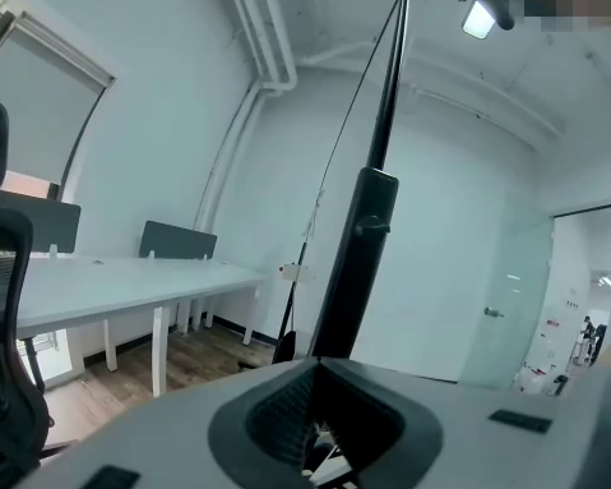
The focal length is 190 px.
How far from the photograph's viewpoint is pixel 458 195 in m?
1.75

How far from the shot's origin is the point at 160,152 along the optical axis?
1166mm

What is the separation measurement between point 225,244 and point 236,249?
0.15 meters

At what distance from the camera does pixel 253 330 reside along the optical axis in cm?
197.4

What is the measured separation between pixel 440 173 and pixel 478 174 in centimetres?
54.0

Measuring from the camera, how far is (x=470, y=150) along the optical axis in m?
1.77

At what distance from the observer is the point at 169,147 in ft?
4.00

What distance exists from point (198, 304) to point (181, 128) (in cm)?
162.0

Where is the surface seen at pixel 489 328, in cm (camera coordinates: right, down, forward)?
(189.0, 82.7, 138.1)

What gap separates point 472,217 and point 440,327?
1.26m

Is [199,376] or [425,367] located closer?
[199,376]

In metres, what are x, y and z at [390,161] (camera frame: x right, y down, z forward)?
(0.909, -0.911, 1.904)

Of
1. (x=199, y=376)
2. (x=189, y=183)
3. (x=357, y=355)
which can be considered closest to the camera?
(x=199, y=376)

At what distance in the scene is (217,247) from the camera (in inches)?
81.25

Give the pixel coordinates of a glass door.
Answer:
[504, 307]

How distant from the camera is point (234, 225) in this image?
206.0cm

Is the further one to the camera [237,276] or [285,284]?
[285,284]

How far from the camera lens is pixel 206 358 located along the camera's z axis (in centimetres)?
137.6
